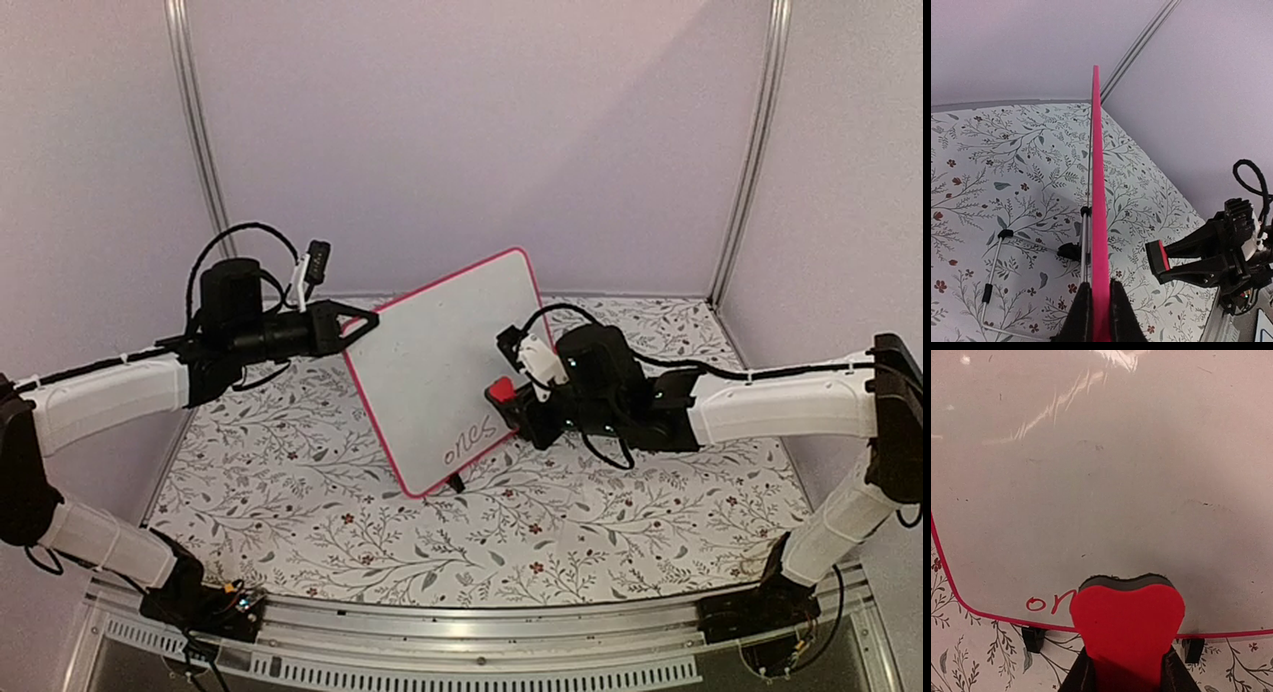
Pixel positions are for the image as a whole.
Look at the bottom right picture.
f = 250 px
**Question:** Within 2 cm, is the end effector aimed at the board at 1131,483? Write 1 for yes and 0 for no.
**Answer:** 0

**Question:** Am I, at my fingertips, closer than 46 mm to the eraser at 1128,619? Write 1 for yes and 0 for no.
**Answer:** 1

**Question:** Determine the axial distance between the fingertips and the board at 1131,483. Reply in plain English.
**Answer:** Depth-wise, along the approach, the board at 1131,483 lies in front of the fingers by 70 mm.

